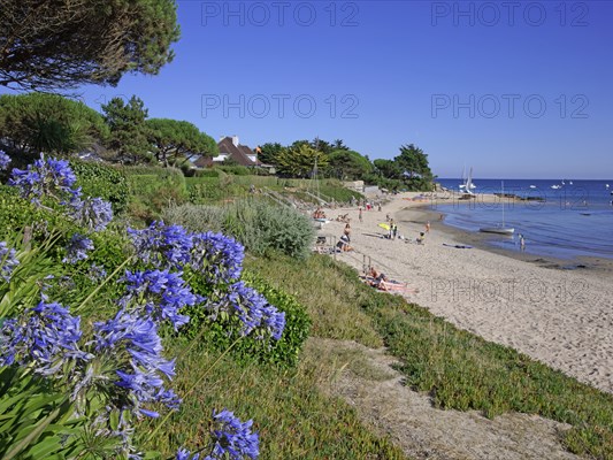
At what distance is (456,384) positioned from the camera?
6845 mm

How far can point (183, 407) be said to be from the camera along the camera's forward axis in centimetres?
411

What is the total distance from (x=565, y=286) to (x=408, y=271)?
6.52 m

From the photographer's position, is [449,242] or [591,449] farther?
[449,242]

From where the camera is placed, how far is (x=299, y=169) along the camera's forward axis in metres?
72.3

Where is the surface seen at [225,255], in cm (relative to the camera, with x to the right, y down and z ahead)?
(-38, 12, 236)

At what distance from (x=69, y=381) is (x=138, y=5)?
41.8 ft

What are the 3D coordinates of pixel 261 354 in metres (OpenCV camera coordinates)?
(-0.57, 1.59, 6.35)

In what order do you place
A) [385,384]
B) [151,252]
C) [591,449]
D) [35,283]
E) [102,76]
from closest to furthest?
[151,252] → [35,283] → [591,449] → [385,384] → [102,76]

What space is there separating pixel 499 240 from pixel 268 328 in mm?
37819

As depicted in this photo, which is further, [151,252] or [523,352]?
[523,352]

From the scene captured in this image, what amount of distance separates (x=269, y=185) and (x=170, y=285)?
50.7 m

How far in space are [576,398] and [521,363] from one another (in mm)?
1856

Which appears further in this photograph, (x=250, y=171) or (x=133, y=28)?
(x=250, y=171)

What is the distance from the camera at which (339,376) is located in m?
6.65

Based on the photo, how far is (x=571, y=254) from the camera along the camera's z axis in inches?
1226

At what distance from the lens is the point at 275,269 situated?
12020 millimetres

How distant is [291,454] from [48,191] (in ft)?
8.85

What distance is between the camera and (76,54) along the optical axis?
13.4 m

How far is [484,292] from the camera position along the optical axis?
19.0 meters

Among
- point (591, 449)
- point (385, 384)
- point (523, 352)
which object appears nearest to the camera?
point (591, 449)

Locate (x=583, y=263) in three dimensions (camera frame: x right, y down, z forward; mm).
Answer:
(15641, 1916, 27892)

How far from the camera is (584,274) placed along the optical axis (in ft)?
80.9
